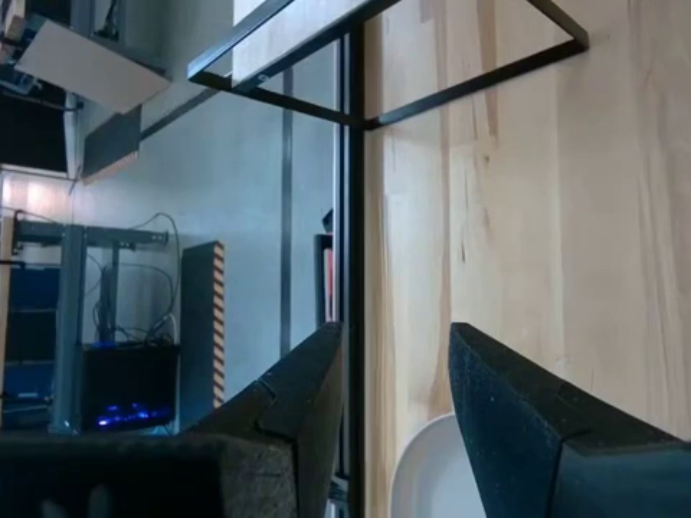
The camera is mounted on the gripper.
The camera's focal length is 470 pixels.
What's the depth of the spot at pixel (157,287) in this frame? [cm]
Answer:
It's roughly 299.2 cm from the lens.
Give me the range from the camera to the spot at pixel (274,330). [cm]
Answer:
About 206.5 cm from the camera.
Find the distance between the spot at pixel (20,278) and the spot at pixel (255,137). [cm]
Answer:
I'd say 153.3 cm.
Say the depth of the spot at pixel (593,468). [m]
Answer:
0.052 m or so.
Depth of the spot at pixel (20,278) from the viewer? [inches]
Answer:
The depth is 101.1 in.
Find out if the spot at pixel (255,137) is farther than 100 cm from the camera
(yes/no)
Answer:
yes
